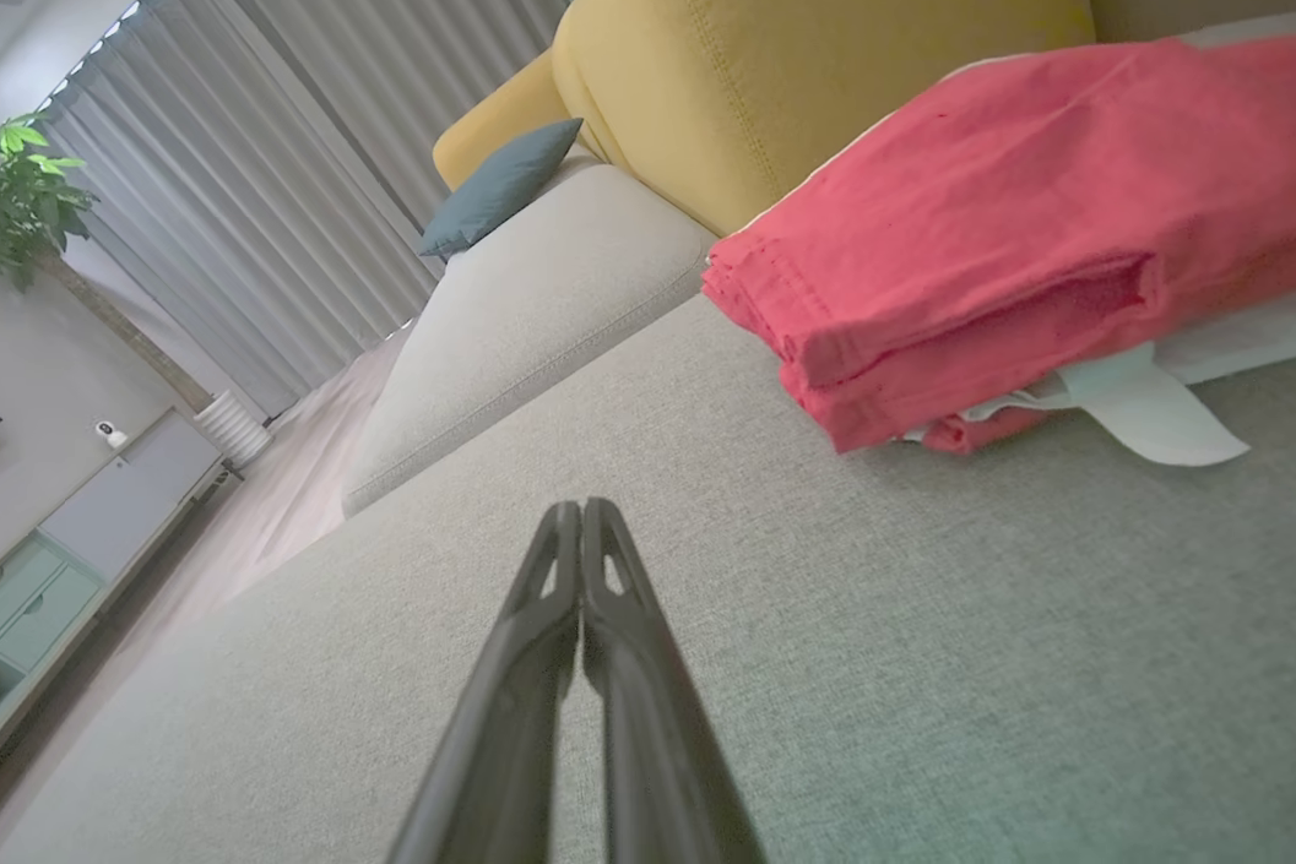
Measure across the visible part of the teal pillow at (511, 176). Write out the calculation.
Real size ≈ 53.9 cm
Edge pixels: (433, 255), (568, 120)
Apparent size = √((568 - 433)² + (255 - 120)²) = 191 px
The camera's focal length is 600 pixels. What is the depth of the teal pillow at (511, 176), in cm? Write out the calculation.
Depth = focal length · real size / apparent size = 600 · 53.9 / 191 = 169.3 cm
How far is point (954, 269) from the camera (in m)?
0.17
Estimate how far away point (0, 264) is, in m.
2.75
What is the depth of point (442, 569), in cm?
32.7
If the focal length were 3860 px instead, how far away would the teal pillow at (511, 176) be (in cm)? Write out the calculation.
Depth = focal length · real size / apparent size = 3860 · 53.9 / 191 = 1089.3 cm
